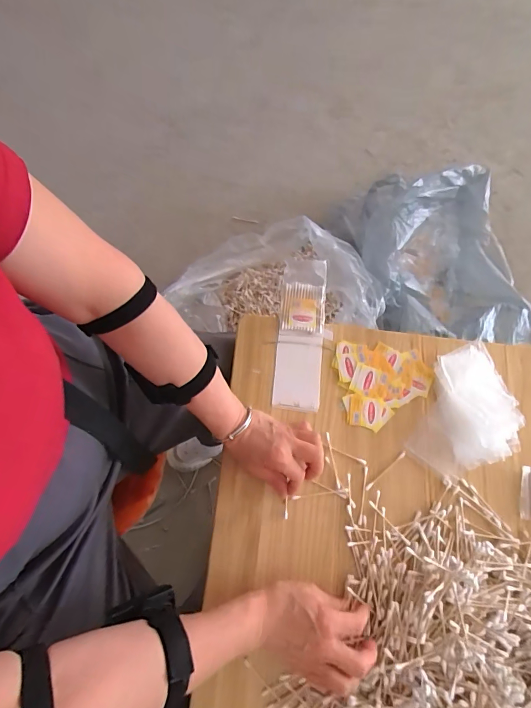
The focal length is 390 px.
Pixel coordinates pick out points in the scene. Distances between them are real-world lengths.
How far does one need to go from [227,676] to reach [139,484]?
242mm

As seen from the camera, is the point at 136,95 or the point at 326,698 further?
the point at 136,95

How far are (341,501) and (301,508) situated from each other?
49 millimetres

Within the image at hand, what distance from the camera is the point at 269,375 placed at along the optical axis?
0.512 metres

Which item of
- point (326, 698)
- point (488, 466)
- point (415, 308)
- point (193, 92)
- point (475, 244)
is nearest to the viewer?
point (326, 698)

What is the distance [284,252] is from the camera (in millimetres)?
999

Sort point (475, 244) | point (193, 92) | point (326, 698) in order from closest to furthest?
point (326, 698)
point (475, 244)
point (193, 92)

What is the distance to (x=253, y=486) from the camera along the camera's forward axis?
0.474 meters

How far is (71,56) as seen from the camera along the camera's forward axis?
1.351 metres

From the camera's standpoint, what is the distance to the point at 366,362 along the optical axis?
0.520 metres

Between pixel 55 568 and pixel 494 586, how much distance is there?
1.596 feet

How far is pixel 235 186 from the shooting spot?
1.314 metres

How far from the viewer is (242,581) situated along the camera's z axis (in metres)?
0.446

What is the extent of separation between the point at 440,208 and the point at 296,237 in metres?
0.406

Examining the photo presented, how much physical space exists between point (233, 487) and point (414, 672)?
26.4 cm

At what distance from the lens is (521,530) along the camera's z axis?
475 millimetres

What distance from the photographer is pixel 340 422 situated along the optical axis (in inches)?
19.72

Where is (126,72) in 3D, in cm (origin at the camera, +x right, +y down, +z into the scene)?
(-47.4, -95.5, 133.8)

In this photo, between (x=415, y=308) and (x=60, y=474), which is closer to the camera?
(x=60, y=474)

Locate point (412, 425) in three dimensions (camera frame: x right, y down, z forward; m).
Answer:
(0.189, 0.093, 0.501)

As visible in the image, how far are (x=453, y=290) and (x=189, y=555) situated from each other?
0.949m

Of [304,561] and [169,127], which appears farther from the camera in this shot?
[169,127]

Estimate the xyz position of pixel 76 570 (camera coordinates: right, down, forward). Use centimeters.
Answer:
(-21.2, 24.2, 42.5)
